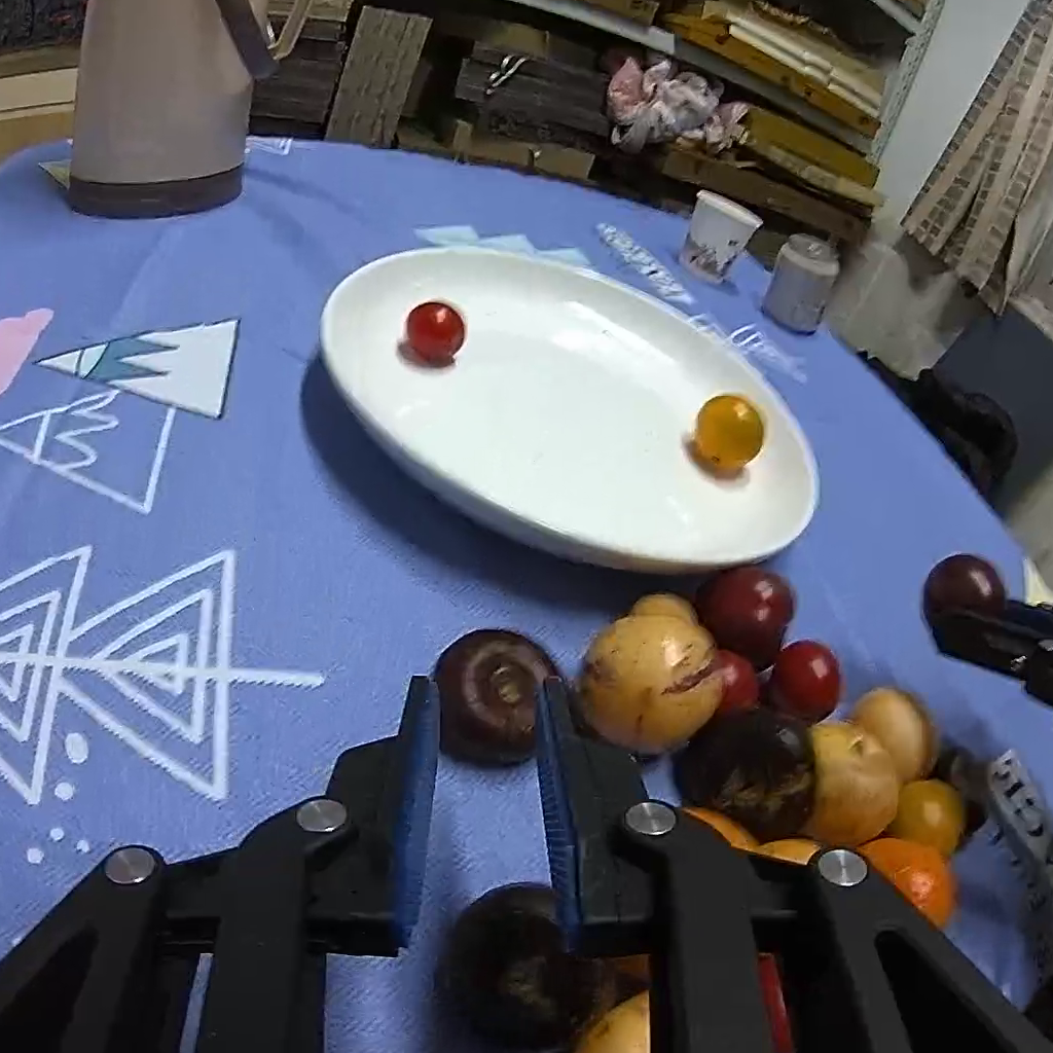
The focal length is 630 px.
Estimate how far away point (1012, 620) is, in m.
0.187
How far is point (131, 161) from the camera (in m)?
0.361
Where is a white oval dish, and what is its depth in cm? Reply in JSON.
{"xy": [555, 428], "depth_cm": 30.4}
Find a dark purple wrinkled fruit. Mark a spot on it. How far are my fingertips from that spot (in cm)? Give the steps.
Where the fingertips would meet: at (485, 701), depth: about 13.1 cm
Dark purple wrinkled fruit: at (486, 674), depth: about 18.1 cm
Forward = object depth - fingertip depth = 18.1 - 13.1 = 5.0 cm
Right of the fingertips: about 0.0 cm
Down from the fingertips: about 0.5 cm
Distance = sqrt(forward^2 + right^2 + down^2) = sqrt(5.0^2 + 0.0^2 + 0.5^2) = 5.0 cm
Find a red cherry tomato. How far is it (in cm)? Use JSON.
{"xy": [435, 330], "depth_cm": 29.6}
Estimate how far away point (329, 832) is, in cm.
7.5
